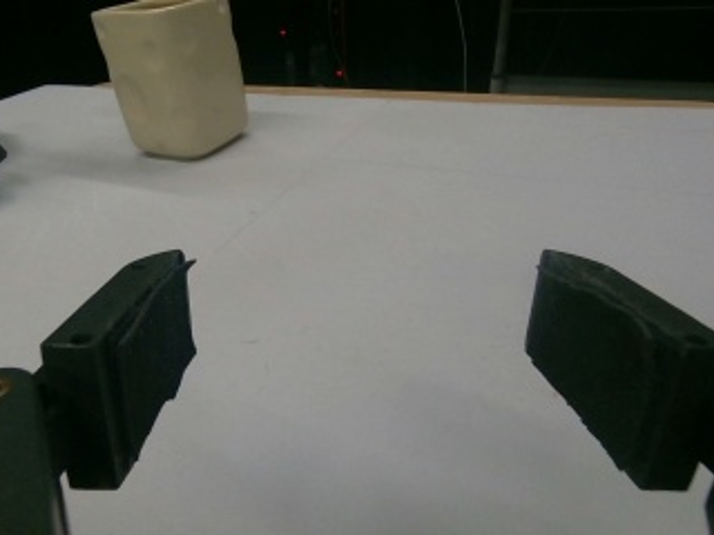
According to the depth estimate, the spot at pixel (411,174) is 32 cm from the camera.
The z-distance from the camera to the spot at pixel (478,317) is 20 cm.
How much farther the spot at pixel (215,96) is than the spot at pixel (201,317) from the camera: 14 cm.
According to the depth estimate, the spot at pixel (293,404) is 17 cm from the camera.
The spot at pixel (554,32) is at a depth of 153 cm.
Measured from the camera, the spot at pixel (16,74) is 121 cm away.
